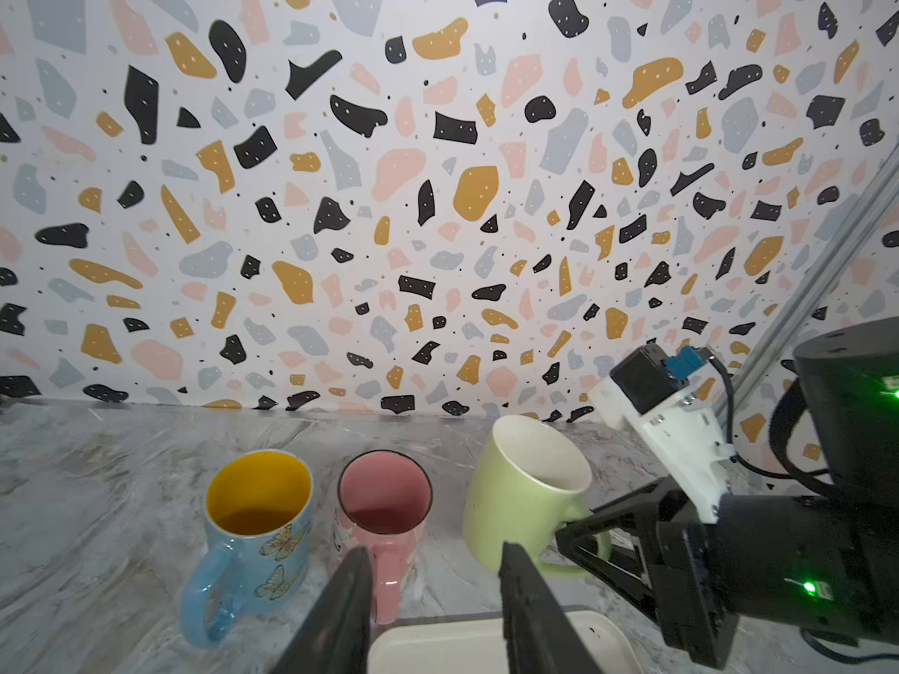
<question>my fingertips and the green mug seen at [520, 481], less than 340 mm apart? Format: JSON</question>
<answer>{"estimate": true}</answer>
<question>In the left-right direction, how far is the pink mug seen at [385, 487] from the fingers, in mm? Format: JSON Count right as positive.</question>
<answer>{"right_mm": -49}</answer>
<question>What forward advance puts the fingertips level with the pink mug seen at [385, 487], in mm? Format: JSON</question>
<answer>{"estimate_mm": 228}</answer>
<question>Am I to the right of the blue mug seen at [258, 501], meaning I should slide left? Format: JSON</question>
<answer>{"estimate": true}</answer>
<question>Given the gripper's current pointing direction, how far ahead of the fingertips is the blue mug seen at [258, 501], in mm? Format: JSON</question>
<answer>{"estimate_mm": 204}</answer>
